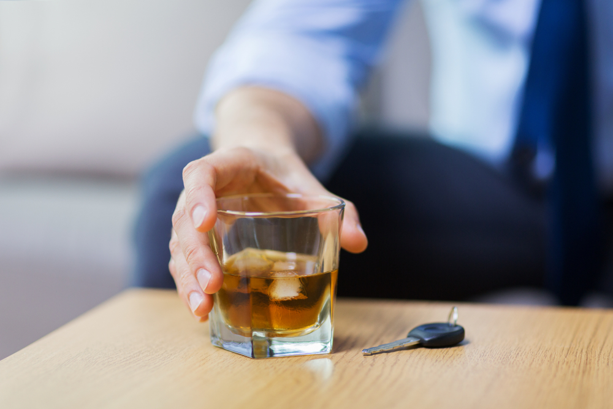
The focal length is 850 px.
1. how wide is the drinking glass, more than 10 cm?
No.
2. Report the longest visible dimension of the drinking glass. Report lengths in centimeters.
About 9.7 cm.
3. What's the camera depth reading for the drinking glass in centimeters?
About 50.3 cm.
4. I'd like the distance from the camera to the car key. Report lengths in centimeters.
About 52.5 cm.
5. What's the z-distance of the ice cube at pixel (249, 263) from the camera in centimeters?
About 50.6 cm.
